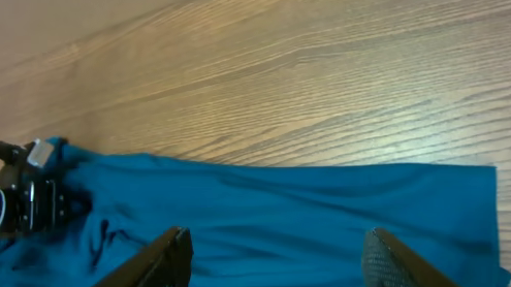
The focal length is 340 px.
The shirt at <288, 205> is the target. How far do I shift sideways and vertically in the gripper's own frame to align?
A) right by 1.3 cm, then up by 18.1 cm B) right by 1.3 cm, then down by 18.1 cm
B) right by 1.3 cm, then down by 18.1 cm
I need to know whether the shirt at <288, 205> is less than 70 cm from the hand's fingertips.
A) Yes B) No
A) Yes
